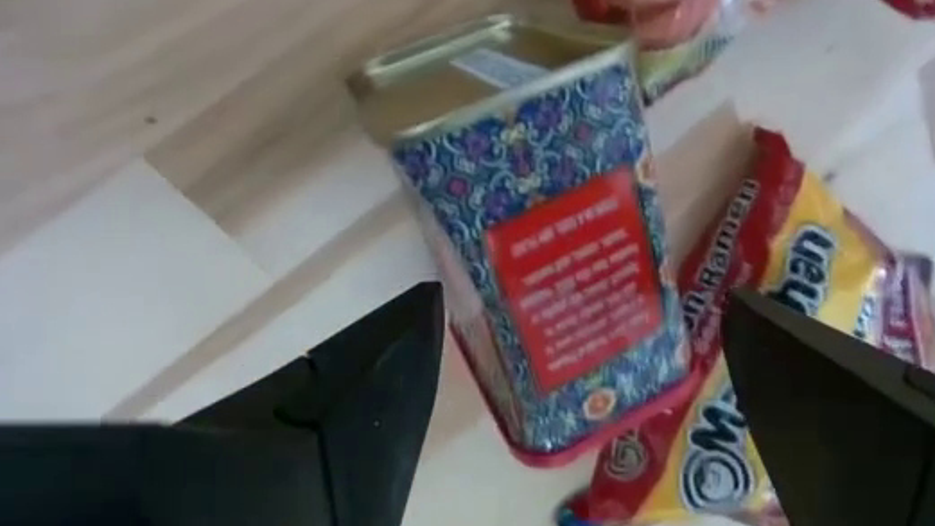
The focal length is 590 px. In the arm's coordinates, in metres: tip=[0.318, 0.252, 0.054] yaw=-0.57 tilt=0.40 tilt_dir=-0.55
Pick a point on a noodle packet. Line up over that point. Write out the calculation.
Noodle packet: at (718, 446)
Where the gripper would land: (588, 309)
Error right in the image ~ 0.061 m
Error up in the image ~ -0.074 m
Image right, in the arm's axes = (cos(yaw), sin(yaw)) = (cos(-0.57), sin(-0.57)) = (0.842, -0.540)
Image up, in the arm's axes = (-sin(yaw), cos(yaw)) = (0.540, 0.842)
Move = error right * image right + error up * image up = 0.061 * (0.842, -0.540) + (-0.074) * (0.540, 0.842) = (0.011, -0.095) m
Goal = tip + move = (0.318, 0.252) + (0.011, -0.095) = (0.329, 0.157) m
Length of the move = sqrt(0.011**2 + (-0.095)**2) = 0.096 m
Already lined up (within 0.02 m)? 0.096 >= 0.02, so no
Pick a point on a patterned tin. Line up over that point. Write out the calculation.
Patterned tin: at (541, 236)
Where the gripper would land: (588, 309)
Error right in the image ~ -0.010 m
Error up in the image ~ 0.017 m
Image right, in the arm's axes = (cos(yaw), sin(yaw)) = (cos(-0.57), sin(-0.57)) = (0.842, -0.540)
Image up, in the arm's axes = (-sin(yaw), cos(yaw)) = (0.540, 0.842)
Move = error right * image right + error up * image up = -0.010 * (0.842, -0.540) + 0.017 * (0.540, 0.842) = (0.001, 0.020) m
Goal = tip + move = (0.318, 0.252) + (0.001, 0.020) = (0.319, 0.272) m
Length of the move = sqrt(0.001**2 + 0.020**2) = 0.02002 m
Already lined up (within 0.02 m)? 0.02002 >= 0.02, so no
